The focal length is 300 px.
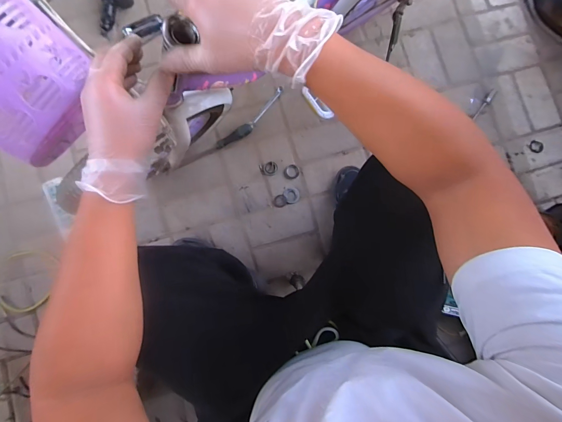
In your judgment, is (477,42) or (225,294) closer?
(225,294)

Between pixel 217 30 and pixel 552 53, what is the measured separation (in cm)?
106.0

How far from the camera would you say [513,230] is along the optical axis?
0.265 metres

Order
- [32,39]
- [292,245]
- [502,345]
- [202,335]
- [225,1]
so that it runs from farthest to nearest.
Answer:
[292,245] → [202,335] → [32,39] → [225,1] → [502,345]

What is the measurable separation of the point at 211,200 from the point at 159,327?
44.4 cm

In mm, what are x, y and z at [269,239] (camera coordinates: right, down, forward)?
(-32, 80, 845)

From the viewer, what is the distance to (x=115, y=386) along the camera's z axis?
0.947 feet

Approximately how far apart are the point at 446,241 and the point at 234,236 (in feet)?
2.030

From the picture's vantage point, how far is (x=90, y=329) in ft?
0.940

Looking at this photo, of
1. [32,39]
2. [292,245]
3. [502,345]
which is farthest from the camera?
[292,245]

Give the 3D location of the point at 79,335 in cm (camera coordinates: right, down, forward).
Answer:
(-18.7, 11.6, 28.2)

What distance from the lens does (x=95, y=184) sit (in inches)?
11.38

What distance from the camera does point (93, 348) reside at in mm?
283

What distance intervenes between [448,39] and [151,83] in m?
0.918

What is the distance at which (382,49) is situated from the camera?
90.7cm

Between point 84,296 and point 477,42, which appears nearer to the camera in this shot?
point 84,296

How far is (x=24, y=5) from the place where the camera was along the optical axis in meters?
0.302

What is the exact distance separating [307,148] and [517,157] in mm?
584

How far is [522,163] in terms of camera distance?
0.854 meters

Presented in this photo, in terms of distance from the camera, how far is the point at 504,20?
91.9cm

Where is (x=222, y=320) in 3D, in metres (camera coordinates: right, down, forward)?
(-0.091, 0.171, 0.473)

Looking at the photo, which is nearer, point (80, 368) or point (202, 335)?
point (80, 368)

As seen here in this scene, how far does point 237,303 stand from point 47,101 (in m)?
0.353
